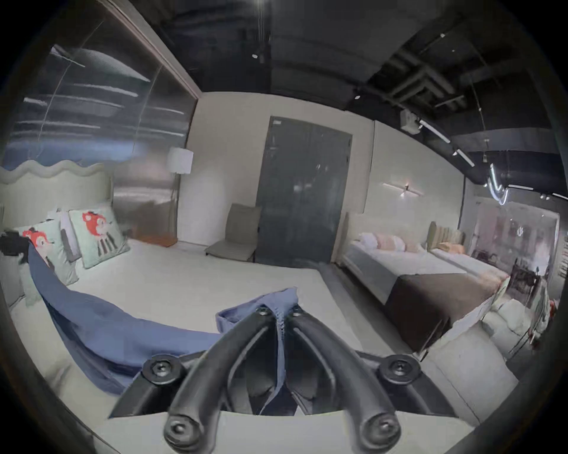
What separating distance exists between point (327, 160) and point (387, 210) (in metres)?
1.503

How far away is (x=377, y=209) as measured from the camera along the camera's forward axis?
9.153ft

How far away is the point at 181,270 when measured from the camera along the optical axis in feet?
2.849

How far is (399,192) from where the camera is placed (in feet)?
9.064

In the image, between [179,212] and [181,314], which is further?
[179,212]

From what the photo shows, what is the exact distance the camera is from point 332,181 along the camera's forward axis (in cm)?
267.5

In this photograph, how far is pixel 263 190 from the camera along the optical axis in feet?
8.564

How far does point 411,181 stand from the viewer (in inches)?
107.80

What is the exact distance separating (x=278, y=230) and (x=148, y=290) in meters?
2.249

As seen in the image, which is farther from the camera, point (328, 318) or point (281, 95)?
point (281, 95)

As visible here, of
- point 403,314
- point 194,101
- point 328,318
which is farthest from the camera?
point 194,101

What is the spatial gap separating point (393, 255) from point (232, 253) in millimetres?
2088

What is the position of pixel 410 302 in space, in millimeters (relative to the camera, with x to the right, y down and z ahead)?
(1088, 638, 1083)

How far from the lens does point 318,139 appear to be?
2.513m

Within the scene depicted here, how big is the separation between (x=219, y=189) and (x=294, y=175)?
1.223m

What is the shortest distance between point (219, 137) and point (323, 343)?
296.9cm

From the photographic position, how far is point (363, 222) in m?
2.620

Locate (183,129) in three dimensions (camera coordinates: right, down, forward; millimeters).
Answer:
(-1656, -1618, 2132)

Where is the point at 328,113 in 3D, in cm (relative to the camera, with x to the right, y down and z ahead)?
(77.1, -198.0, 242.1)

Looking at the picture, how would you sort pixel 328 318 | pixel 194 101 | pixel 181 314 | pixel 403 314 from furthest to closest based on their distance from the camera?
pixel 194 101 > pixel 403 314 > pixel 328 318 > pixel 181 314

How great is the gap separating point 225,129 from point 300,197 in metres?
1.696

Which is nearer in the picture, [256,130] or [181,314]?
[181,314]

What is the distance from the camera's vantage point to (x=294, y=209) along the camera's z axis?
2719 millimetres
